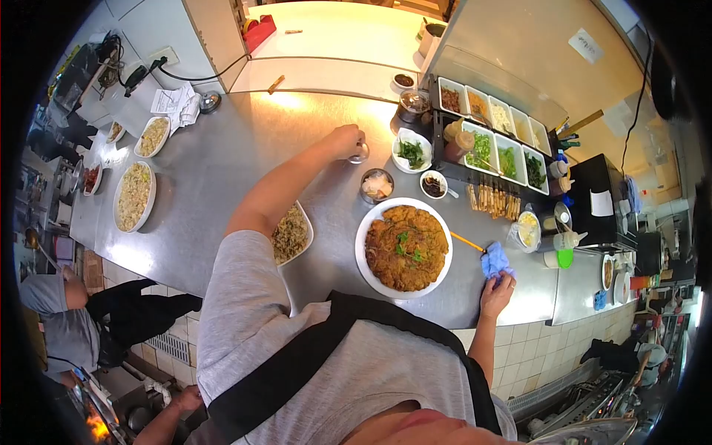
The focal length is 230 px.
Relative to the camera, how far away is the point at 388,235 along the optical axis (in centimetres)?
49.5

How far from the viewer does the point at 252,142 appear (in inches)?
20.40

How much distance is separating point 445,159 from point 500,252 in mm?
286

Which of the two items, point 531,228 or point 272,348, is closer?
point 272,348

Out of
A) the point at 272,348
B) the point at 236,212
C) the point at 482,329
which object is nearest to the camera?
the point at 272,348

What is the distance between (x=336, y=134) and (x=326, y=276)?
0.318 metres

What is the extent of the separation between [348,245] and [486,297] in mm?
375

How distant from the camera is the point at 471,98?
21.33 inches

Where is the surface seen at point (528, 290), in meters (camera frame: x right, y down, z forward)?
(0.522, 0.176, 0.563)

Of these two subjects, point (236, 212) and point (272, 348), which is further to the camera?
point (236, 212)

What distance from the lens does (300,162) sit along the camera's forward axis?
37.5 cm

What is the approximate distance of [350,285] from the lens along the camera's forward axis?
532mm

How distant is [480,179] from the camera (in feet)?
1.854

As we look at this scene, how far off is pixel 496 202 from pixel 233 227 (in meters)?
0.634

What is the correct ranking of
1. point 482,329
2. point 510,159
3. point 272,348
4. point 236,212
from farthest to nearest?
1. point 510,159
2. point 482,329
3. point 236,212
4. point 272,348

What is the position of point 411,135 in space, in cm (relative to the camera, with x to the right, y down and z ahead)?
(12.1, -25.0, 52.6)

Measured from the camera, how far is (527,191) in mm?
600

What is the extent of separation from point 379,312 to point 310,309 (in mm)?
86

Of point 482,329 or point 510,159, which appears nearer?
point 482,329

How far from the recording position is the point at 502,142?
551mm

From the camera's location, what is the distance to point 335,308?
0.264 meters

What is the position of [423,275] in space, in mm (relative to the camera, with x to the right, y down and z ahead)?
(135, 92, 491)

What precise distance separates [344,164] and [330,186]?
0.065 meters
